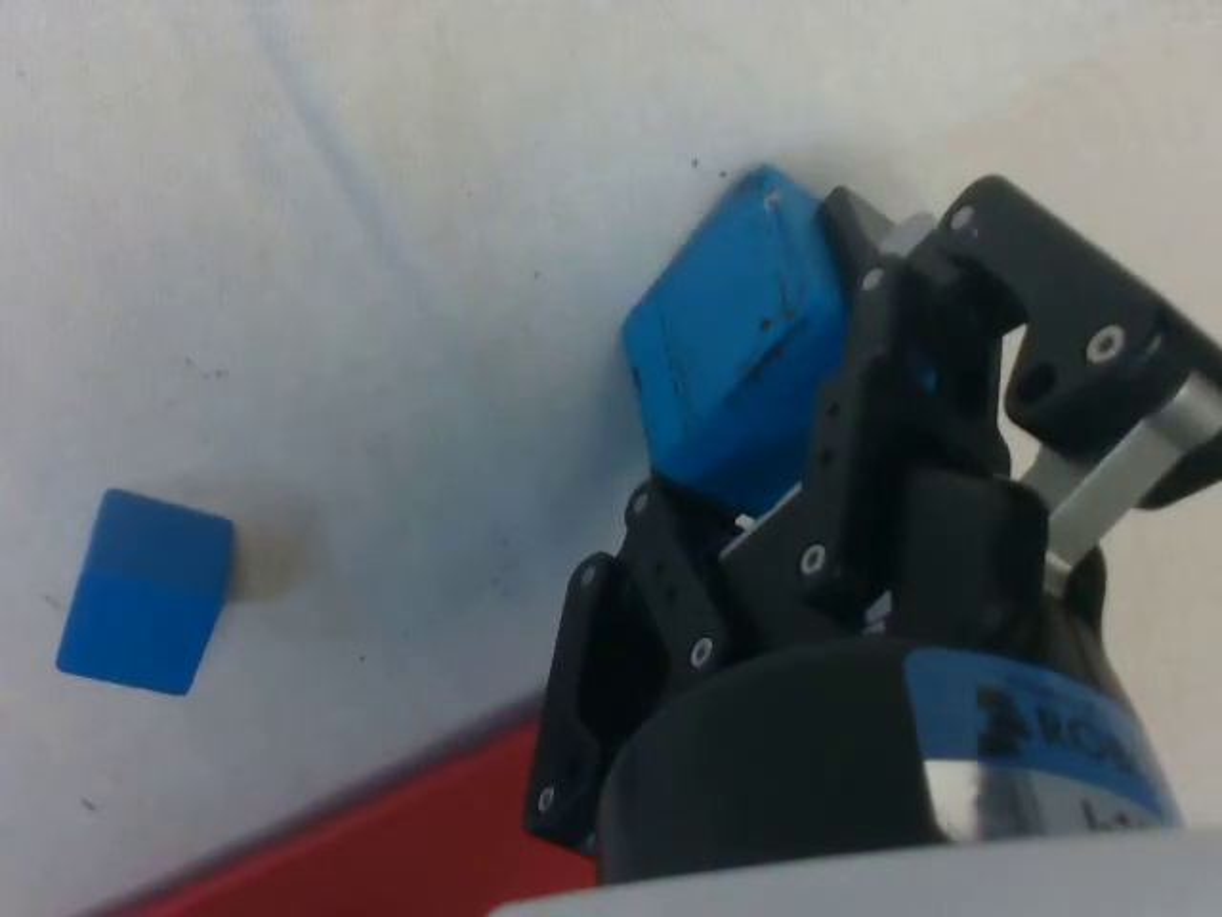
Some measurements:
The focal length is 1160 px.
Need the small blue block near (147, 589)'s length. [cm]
4.0 cm

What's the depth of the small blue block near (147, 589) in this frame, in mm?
240 mm

